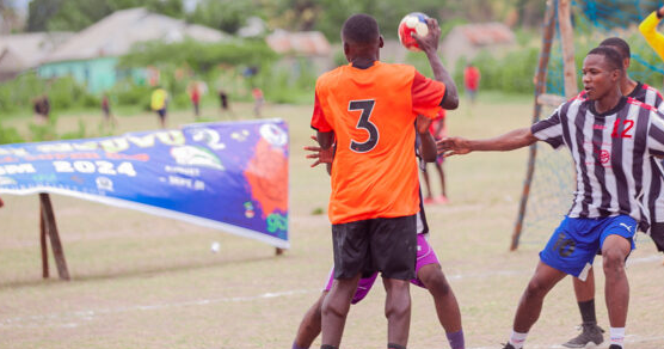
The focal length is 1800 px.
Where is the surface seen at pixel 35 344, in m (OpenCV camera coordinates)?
(-2.27, 1.30, 13.73)

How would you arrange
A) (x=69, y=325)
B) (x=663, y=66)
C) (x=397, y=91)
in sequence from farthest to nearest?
1. (x=663, y=66)
2. (x=69, y=325)
3. (x=397, y=91)

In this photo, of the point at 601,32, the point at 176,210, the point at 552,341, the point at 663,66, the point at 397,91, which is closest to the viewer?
the point at 397,91

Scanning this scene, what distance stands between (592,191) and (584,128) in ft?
1.24

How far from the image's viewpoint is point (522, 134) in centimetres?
1102

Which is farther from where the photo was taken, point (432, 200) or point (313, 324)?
point (432, 200)

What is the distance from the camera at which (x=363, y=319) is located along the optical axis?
47.4 ft

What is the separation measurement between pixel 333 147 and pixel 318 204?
19.4 m

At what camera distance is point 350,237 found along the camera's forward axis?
9616 millimetres

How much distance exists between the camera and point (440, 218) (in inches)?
993

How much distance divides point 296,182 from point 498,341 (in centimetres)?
2461

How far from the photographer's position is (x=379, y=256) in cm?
960

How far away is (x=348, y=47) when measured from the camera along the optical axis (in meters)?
9.62

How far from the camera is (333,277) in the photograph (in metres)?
9.94

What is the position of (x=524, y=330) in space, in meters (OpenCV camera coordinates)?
(1.16, 0.93, 10.75)

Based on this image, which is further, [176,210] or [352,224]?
[176,210]

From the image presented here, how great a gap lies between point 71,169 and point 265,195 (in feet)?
8.62

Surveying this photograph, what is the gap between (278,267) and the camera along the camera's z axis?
1978cm

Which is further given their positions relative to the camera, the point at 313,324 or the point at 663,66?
the point at 663,66

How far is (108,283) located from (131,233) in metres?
6.98

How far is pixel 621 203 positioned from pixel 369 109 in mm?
1897

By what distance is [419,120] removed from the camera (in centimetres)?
986

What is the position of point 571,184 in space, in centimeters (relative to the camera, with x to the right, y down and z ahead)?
(301, 13, 2253)
